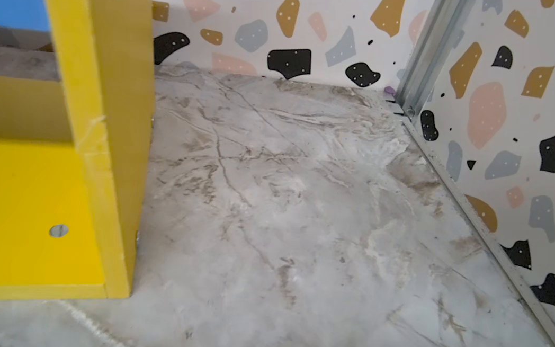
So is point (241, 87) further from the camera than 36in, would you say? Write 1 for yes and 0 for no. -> 0
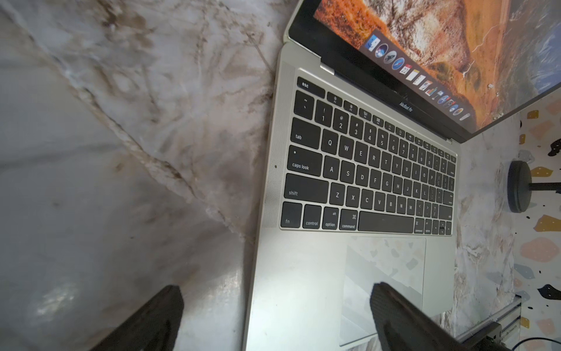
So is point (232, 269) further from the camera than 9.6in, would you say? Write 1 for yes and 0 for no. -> 0
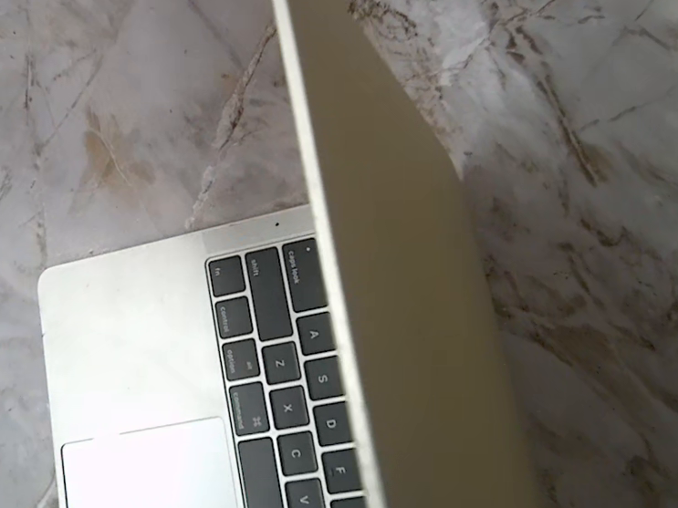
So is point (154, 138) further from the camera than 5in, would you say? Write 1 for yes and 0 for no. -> 1
